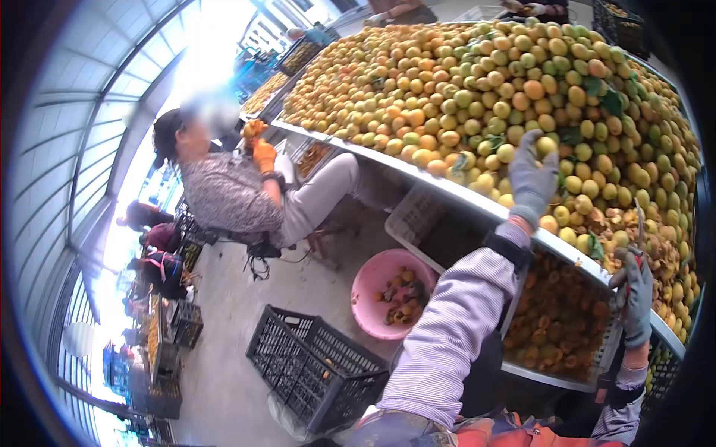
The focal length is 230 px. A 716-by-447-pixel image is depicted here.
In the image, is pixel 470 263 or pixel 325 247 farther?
pixel 325 247

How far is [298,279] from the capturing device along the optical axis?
1.27 m

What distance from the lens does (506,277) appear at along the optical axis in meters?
0.23

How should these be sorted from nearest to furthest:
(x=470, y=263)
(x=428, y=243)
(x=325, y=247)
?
(x=470, y=263)
(x=428, y=243)
(x=325, y=247)

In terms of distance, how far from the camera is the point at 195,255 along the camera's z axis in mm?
2298

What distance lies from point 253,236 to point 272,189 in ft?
0.63

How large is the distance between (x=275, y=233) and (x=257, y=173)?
0.758ft

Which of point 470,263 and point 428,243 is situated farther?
point 428,243

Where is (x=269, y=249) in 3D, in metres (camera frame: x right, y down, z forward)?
(-0.386, 0.108, 0.894)

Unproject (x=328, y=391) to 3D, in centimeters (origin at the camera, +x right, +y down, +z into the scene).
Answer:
(-9.9, 48.9, 52.9)

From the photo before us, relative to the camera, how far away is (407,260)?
907 mm

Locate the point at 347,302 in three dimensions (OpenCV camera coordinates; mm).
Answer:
(-71, 363, 1017)

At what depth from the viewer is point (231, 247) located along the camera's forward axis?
1.88 metres

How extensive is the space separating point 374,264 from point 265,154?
0.61 m

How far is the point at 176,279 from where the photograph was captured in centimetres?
177.2

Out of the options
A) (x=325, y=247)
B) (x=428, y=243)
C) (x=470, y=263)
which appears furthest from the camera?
(x=325, y=247)

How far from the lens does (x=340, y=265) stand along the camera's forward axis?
112.9cm

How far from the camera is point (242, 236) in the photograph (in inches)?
29.21

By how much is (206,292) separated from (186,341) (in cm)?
58.5

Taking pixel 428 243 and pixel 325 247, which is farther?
pixel 325 247

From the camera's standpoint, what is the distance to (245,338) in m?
1.28

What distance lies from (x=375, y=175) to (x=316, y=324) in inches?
29.44

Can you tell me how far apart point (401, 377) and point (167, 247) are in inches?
123.55
